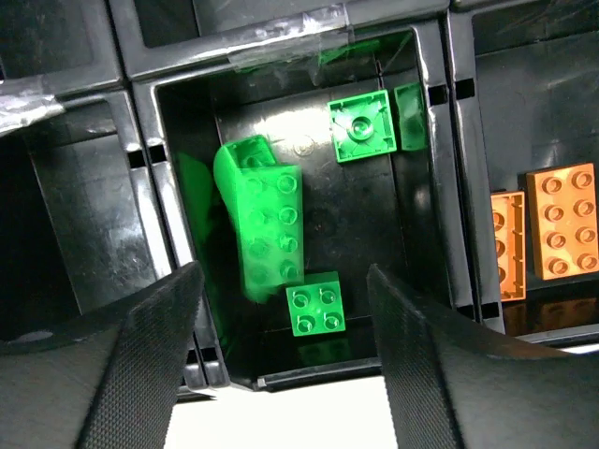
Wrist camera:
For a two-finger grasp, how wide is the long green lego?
1.3 in
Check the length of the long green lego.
2.7 in
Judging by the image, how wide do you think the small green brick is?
1.2 in
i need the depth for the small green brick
8.4 in
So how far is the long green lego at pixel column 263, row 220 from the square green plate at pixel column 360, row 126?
2.8 in
